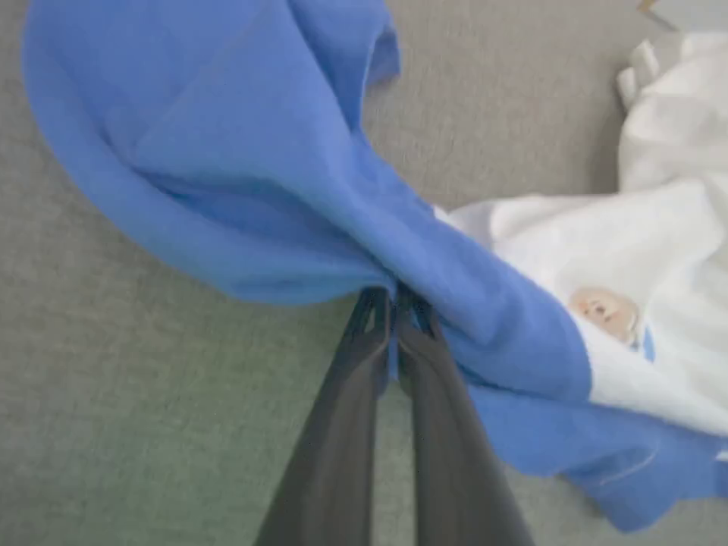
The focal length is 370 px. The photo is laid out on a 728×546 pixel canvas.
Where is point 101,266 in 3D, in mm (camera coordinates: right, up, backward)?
(-80, 2, -116)

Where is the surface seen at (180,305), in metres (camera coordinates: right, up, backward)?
(-0.057, -0.010, -0.119)

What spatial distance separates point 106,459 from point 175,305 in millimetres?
46

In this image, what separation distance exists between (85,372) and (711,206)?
0.949ft

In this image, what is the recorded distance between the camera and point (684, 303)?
18.0 centimetres

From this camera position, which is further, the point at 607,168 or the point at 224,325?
the point at 607,168

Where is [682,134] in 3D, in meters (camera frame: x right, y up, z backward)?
(0.190, 0.082, -0.207)

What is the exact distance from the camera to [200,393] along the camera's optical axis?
116 mm

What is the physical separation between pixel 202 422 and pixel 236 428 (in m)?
0.01

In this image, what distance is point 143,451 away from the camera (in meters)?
0.11

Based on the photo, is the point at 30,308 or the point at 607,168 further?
the point at 607,168

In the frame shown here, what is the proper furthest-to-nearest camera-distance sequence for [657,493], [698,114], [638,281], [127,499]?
1. [698,114]
2. [638,281]
3. [657,493]
4. [127,499]

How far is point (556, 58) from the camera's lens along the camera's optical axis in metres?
0.20

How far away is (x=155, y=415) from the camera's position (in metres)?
0.11

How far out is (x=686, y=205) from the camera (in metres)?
0.19

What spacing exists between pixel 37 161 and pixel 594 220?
22.0cm

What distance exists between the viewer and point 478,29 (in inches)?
7.19

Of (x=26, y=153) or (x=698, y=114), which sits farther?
(x=698, y=114)

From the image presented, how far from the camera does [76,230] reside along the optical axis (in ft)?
0.38

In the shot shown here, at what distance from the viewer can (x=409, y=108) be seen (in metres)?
0.16

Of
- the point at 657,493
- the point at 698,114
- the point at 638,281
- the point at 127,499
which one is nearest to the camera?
the point at 127,499

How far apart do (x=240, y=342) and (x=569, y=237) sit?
0.483ft

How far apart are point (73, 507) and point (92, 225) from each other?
0.08 m
